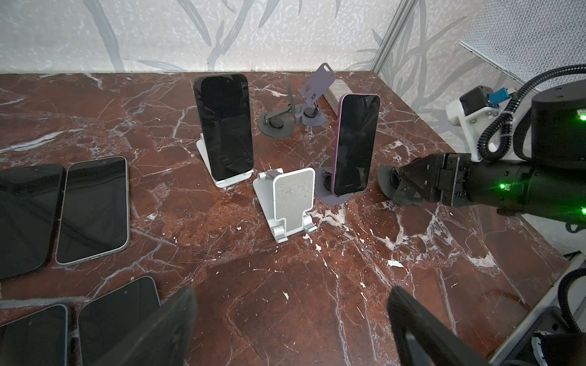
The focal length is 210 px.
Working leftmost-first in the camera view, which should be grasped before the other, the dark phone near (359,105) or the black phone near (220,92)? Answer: The black phone.
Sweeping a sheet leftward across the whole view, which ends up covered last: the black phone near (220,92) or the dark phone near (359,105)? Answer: The black phone.
